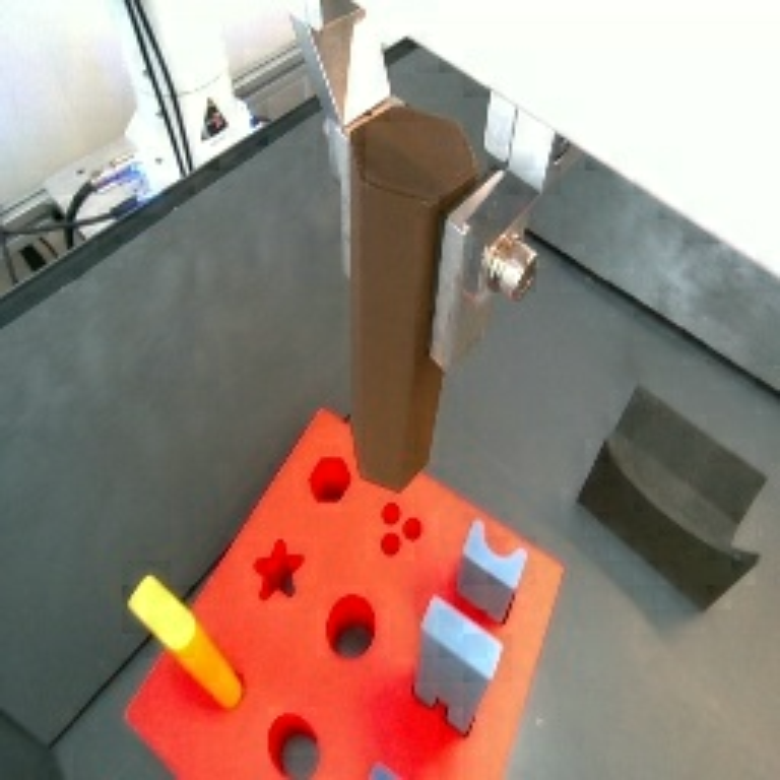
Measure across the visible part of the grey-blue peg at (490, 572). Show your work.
Actual span ≈ 3.9 cm
Endpoints: (461, 563), (519, 582)
Span in pixels = √((519 - 461)² + (582 - 563)²) = 61 px
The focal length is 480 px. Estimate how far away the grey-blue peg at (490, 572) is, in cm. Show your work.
Distance = focal length · actual span / span in pixels = 480 · 3.9 / 61 = 30.7 cm
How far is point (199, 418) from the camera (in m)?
0.41
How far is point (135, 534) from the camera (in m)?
0.38
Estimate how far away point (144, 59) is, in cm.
48.5
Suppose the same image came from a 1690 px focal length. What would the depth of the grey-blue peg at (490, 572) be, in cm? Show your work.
Distance = focal length · actual span / span in pixels = 1690 · 3.9 / 61 = 108.0 cm
